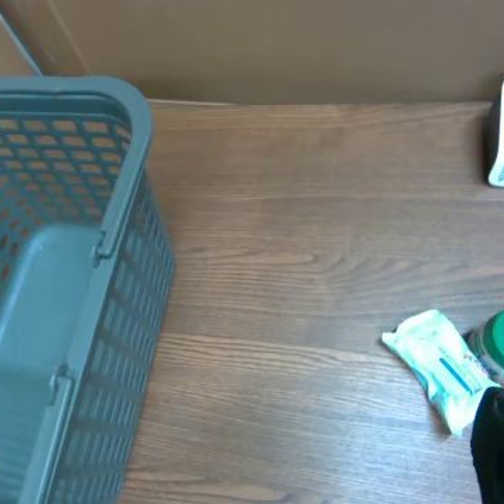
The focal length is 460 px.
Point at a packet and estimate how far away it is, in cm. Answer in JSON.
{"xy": [424, 342], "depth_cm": 51.7}
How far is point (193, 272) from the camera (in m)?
0.63
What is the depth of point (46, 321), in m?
0.63
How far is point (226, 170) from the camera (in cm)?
68.6
